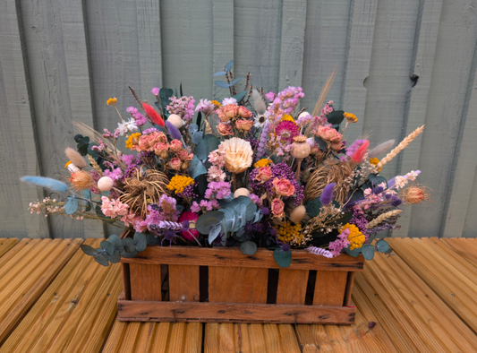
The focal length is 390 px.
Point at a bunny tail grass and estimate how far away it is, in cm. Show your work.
Position in the image: (46, 183)
Edge pixels: (21, 177), (67, 188)
Size in the image = √((67 - 21)² + (188 - 177)²) = 47 px
Actual size ≈ 6.3 cm
Distance from the camera = focal length · actual size / size in the image = 390 · 6.3 / 47 = 52.3 cm
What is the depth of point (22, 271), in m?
0.682
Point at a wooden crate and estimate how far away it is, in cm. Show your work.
Position in the image: (235, 287)
Edge pixels: (123, 285), (352, 288)
Size in the image = √((352 - 123)² + (288 - 285)²) = 229 px
Actual size ≈ 32.6 cm
Distance from the camera = focal length · actual size / size in the image = 390 · 32.6 / 229 = 55.5 cm
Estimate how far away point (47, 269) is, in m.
0.691
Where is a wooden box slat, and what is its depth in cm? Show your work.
Position in the image: (237, 285)
Edge pixels: (208, 284), (266, 285)
Size in the image = √((266 - 208)² + (285 - 284)²) = 58 px
Actual size ≈ 8.1 cm
Distance from the camera = focal length · actual size / size in the image = 390 · 8.1 / 58 = 54.5 cm
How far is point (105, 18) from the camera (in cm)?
74.3
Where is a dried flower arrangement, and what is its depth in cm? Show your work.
Position in the image: (234, 176)
Edge pixels: (26, 176), (423, 187)
Size in the image = √((423 - 26)² + (187 - 176)²) = 397 px
Actual size ≈ 54.3 cm
Distance from the camera = focal length · actual size / size in the image = 390 · 54.3 / 397 = 53.3 cm
